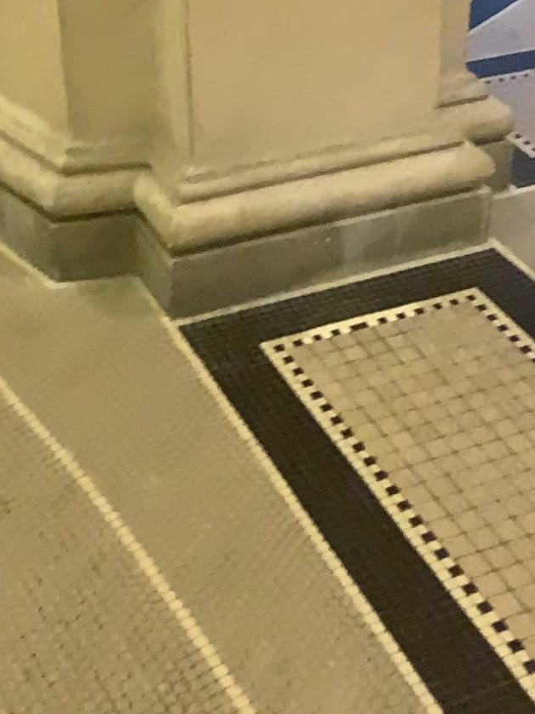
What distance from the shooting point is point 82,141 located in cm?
267

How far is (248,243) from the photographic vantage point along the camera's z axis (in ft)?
8.67

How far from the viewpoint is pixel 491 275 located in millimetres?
2738

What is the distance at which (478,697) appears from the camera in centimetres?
185

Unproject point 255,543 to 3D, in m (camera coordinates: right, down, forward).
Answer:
(-0.02, 0.28, 2.09)

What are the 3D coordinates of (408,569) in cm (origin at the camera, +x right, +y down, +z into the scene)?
(21, 32, 204)

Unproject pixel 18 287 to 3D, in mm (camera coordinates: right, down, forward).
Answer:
(-497, -137, 2710)

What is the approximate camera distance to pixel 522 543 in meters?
2.09

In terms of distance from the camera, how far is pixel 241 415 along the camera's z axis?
236 centimetres

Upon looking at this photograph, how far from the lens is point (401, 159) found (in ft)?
8.89

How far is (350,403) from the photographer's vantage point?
239cm

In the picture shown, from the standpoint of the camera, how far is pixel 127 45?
2.60 meters
